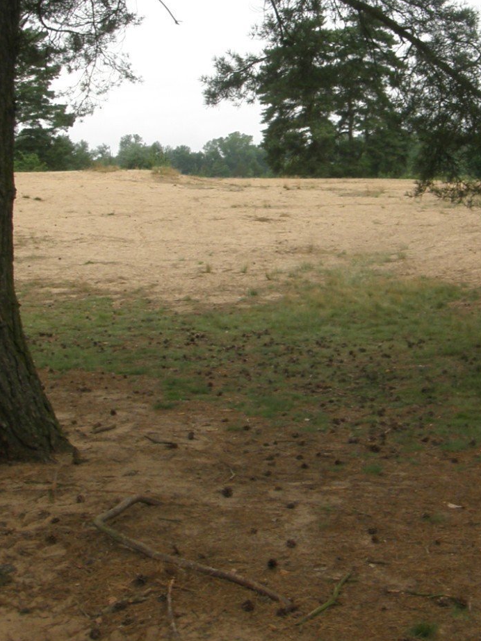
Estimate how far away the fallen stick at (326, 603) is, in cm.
348.6
